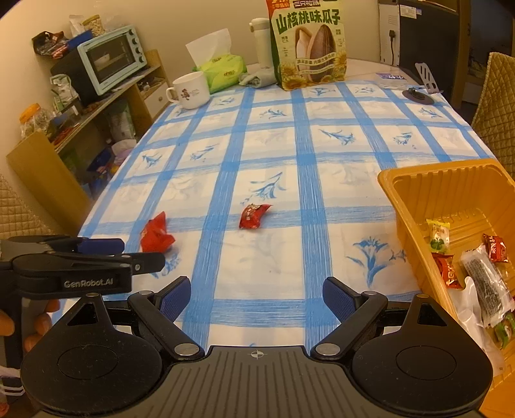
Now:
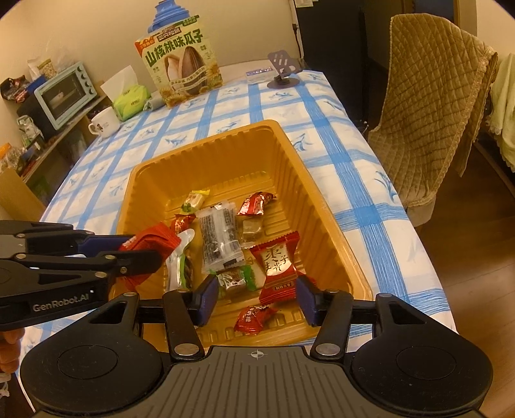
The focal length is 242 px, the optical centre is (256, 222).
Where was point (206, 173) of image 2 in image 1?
[444, 202]
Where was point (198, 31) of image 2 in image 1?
[337, 11]
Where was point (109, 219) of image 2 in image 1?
[285, 239]
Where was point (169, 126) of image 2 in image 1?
[308, 113]
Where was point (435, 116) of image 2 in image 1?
out of view
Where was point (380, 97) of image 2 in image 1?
hidden
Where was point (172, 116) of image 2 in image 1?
[301, 101]
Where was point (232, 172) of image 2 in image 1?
[460, 205]
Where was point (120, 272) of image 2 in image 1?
on the gripper
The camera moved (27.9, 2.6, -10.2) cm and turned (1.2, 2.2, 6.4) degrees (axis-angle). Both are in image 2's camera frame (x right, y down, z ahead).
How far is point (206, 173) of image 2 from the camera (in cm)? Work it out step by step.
Match in image 1: (444, 202)
Lens distortion: too large to triangulate
Depth ≈ 33.1 cm
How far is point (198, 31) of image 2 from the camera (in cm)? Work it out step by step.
Match in image 1: (337, 11)
Lens distortion: too large to triangulate
Depth ≈ 49.5 cm
